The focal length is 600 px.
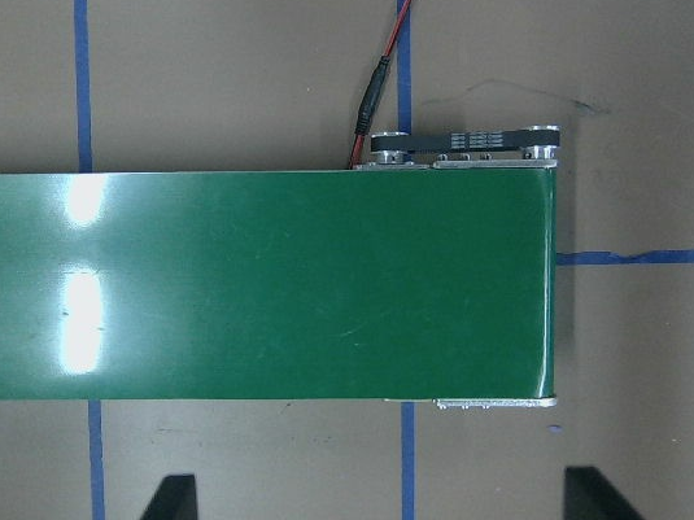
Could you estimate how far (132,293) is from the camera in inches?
15.41

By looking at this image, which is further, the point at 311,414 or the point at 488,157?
the point at 311,414

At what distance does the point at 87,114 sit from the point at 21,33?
0.253 ft

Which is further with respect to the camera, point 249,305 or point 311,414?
point 311,414

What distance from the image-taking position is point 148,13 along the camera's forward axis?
439 millimetres

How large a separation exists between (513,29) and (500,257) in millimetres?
178

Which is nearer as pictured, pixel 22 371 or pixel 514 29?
pixel 22 371

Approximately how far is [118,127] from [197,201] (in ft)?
0.370

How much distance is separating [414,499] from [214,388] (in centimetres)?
18.6

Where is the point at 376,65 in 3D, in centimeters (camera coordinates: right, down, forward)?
(2.2, -14.4, 44.3)

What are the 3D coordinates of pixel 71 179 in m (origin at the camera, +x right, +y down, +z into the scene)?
(-0.178, -0.052, 0.385)

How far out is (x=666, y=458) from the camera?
0.466 metres

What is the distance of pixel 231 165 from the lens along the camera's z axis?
1.470 feet

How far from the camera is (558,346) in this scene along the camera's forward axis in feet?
1.508

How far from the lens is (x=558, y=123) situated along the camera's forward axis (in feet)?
1.469

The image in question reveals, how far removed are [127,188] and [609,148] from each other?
0.344 meters

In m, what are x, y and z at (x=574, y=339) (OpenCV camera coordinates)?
(0.172, 0.060, 0.459)

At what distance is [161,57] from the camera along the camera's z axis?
0.442m

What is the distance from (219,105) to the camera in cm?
44.5

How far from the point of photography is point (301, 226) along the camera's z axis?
38.8 cm

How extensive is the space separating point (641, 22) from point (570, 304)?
21.3cm
